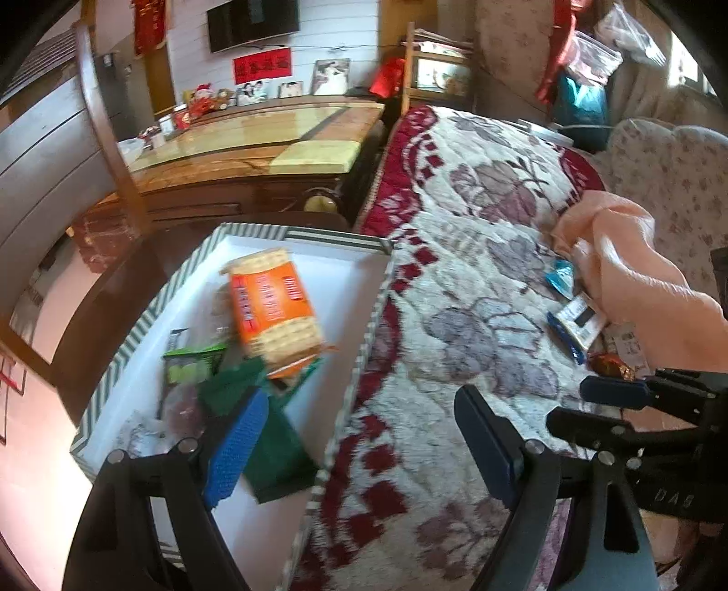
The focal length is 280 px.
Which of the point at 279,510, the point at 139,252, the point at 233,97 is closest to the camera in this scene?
the point at 279,510

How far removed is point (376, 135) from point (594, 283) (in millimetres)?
850

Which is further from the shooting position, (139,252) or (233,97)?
(233,97)

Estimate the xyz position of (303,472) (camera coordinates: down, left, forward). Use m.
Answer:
(0.106, 0.038, 0.163)

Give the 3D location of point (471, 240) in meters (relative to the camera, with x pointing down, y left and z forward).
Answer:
(-0.103, -0.156, 0.361)

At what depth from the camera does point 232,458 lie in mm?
75

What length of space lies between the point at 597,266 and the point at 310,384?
41.7cm

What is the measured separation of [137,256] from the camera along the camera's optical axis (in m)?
0.351

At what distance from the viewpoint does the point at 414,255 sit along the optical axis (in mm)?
333

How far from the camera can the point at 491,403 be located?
213mm

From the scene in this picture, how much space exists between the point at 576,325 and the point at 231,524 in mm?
382

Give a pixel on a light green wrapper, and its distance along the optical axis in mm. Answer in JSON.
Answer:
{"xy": [191, 363], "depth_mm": 191}

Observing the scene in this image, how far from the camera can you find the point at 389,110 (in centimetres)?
120.9

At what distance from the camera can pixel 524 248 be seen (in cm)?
36.2

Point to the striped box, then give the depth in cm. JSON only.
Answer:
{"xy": [367, 337], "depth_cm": 19.9}

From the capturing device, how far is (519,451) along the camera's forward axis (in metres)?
0.066

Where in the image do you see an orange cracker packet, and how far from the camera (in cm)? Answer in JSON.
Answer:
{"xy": [269, 309], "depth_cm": 20.1}

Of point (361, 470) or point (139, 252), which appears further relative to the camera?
point (139, 252)

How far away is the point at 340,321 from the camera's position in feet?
0.840

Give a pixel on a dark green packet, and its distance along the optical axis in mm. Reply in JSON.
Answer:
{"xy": [273, 445], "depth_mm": 163}

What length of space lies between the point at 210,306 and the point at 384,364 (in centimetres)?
16.4
